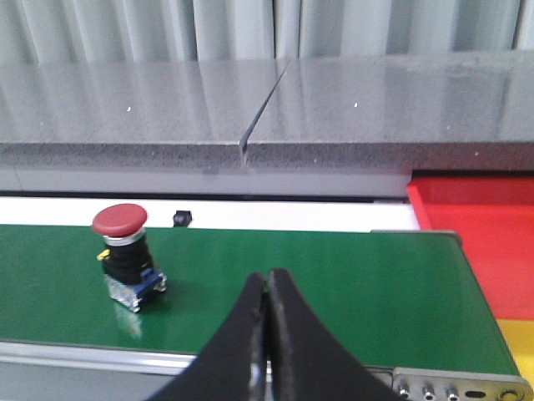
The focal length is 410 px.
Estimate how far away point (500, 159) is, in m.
0.501
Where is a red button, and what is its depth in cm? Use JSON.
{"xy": [119, 220], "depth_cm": 28.0}
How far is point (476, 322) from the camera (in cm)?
28.3
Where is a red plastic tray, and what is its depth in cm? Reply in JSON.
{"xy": [490, 210], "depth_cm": 52.9}
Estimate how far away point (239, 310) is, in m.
0.089
